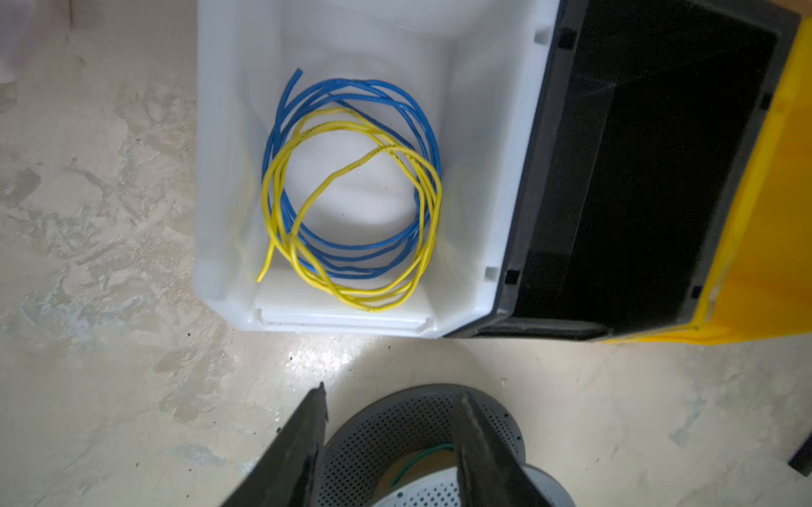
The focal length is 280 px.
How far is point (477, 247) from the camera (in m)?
0.13
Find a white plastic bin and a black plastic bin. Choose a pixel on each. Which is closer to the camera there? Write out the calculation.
White plastic bin: pixel (495, 43), depth ≈ 12.4 cm
Black plastic bin: pixel (661, 80), depth ≈ 16.8 cm
Compare the depths: 12.4 < 16.8
Closer: white plastic bin
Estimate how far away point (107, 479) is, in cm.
19.7
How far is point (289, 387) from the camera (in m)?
0.21
